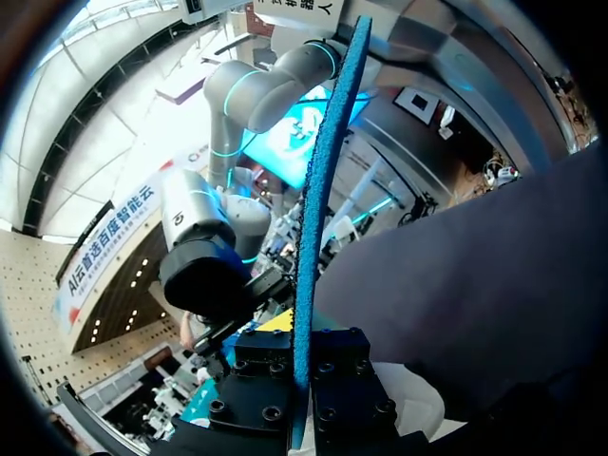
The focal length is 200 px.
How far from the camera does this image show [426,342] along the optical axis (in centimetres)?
17.4

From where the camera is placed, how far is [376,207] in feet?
12.557

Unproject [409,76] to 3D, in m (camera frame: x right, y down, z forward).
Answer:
(0.276, -0.401, 0.342)

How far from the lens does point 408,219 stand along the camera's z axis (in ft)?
7.522

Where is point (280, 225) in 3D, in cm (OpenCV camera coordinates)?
(-32.1, -10.6, 299.8)

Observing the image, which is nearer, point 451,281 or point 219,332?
point 219,332

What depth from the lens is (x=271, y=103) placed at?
317 mm

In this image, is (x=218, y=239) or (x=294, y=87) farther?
(x=294, y=87)

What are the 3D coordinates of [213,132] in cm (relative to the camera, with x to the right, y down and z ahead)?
(-20.6, -23.2, 39.1)

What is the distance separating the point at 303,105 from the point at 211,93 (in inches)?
52.58

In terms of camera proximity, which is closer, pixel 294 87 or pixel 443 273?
pixel 443 273

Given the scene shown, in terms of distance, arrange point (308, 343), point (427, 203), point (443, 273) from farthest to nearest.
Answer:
1. point (427, 203)
2. point (443, 273)
3. point (308, 343)

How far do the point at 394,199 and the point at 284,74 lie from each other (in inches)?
119.52

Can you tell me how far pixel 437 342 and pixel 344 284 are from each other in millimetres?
436

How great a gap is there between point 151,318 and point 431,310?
8.673m

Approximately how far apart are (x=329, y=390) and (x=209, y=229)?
218 mm

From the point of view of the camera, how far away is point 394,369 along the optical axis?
95mm

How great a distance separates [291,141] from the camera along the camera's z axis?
1448 mm

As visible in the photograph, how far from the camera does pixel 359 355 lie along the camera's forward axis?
6.9 cm

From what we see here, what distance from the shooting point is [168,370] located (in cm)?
432.5

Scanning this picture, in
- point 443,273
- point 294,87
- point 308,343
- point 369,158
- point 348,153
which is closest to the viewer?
point 308,343

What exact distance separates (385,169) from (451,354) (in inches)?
113.48

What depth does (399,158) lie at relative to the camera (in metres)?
1.617
